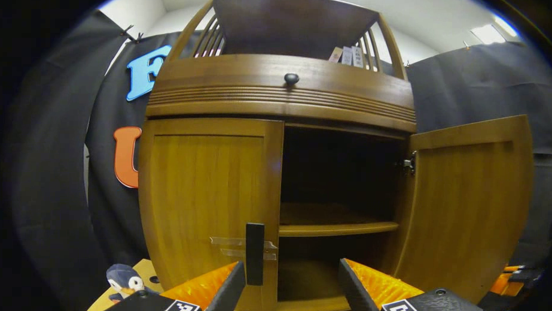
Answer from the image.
How far back from the lens is the point at column 281, row 63? Reply in plain English. -> That's 31.6 cm.
How far away does the point at column 179, row 97 sit from the point where this was shot? Reply in plain English. -> About 30.2 cm from the camera.
Where along the depth axis is the small dark knob, counting from the camera? Reply in plain English. -> About 30.9 cm from the camera.
